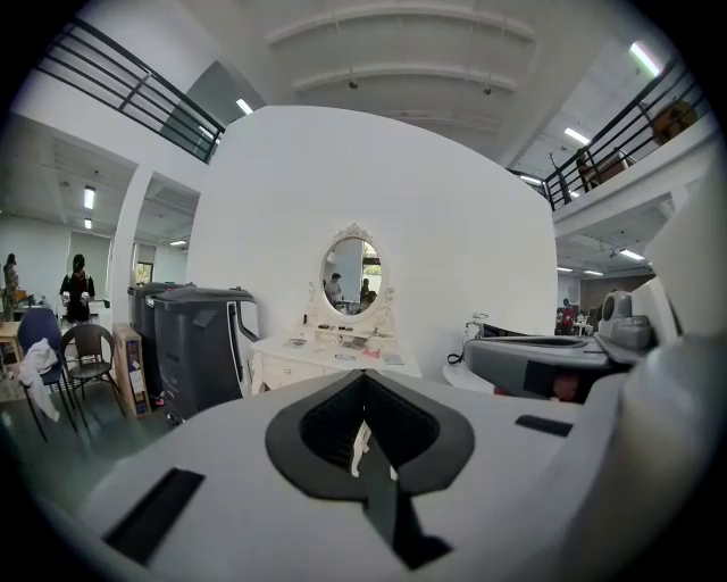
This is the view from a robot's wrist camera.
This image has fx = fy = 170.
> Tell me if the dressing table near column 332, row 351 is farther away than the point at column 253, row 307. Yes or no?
no
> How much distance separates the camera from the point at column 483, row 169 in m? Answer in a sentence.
The picture puts the point at column 483, row 169 at a depth of 1.068 m.
